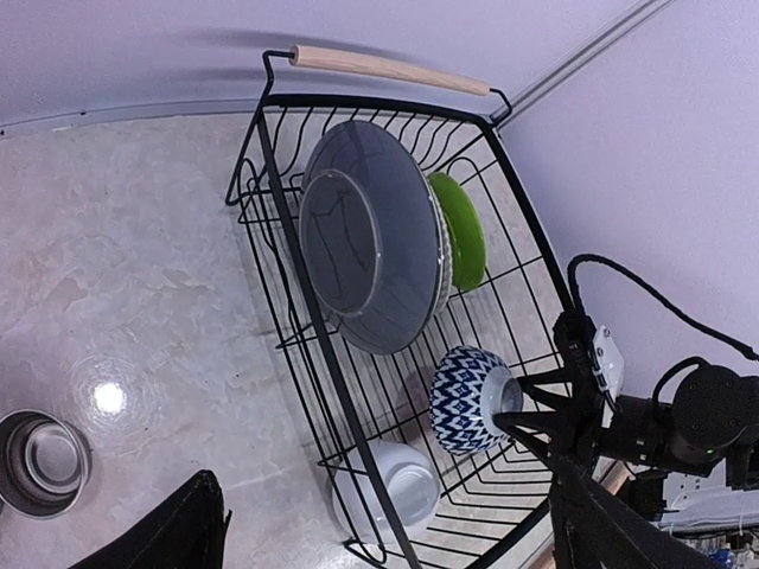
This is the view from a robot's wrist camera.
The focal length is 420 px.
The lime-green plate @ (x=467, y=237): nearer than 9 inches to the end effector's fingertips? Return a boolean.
false

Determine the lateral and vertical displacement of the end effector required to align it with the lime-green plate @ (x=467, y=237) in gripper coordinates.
3.8 inches right and 2.5 inches down

